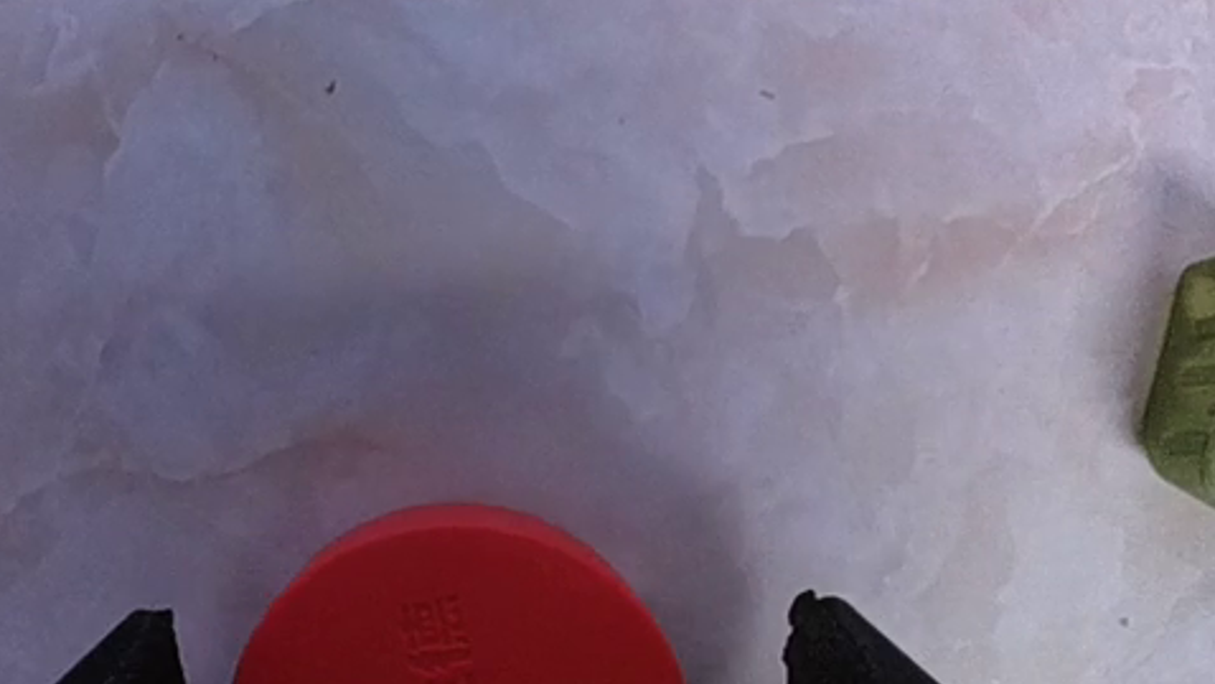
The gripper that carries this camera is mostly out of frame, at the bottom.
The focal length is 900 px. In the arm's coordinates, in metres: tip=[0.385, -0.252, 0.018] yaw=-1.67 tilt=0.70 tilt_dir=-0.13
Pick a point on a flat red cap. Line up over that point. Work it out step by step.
Flat red cap: pixel (461, 670)
Spot straight below the gripper: (487, 657)
Error right in the image ≈ -0.003 m
Error up in the image ≈ 0.001 m
Image right, in the arm's axes = (cos(yaw), sin(yaw)) = (cos(-1.67), sin(-1.67)) = (-0.099, -0.995)
Image up, in the arm's axes = (-sin(yaw), cos(yaw)) = (0.995, -0.099)
Move = error right × image right + error up × image up = -0.003 × (-0.099, -0.995) + 0.001 × (0.995, -0.099) = (0.001, 0.003) m
New position = tip + move = (0.385, -0.252) + (0.001, 0.003) = (0.386, -0.249) m
Length of the move = √(0.001² + 0.003²) = 0.003 m
Lined up before moving (within 0.02 m)? 0.003 < 0.02, so yes
